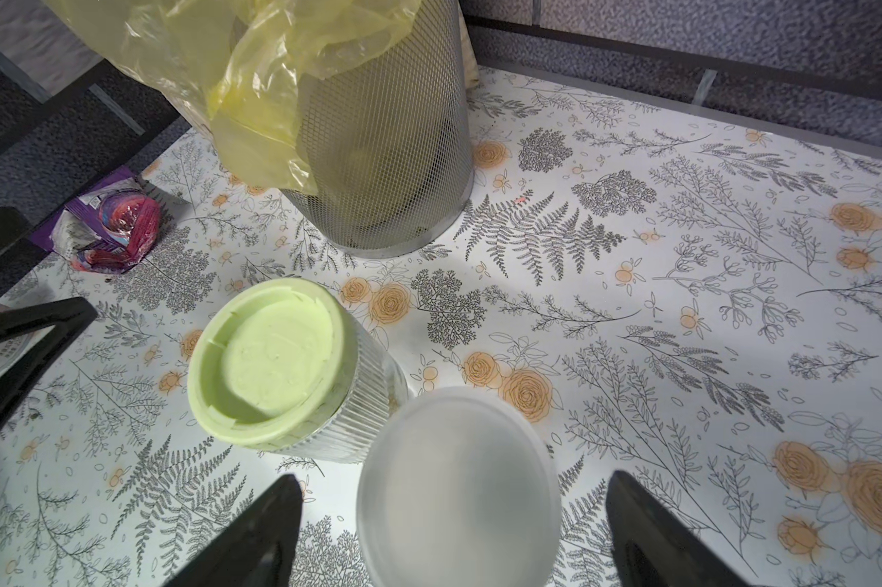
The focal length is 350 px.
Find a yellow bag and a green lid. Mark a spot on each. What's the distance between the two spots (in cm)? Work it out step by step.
Yellow bag: at (226, 44), depth: about 14.9 cm
Green lid: at (274, 358), depth: about 17.5 cm
Offset in the image plane: about 13.1 cm
Depth offset = 17.5 - 14.9 = 2.6 cm
Distance = sqrt(offset in the image plane^2 + depth offset^2) = sqrt(13.1^2 + 2.6^2) = 13.4 cm
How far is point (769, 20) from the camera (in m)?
0.318
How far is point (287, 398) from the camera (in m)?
0.164
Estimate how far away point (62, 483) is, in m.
0.315
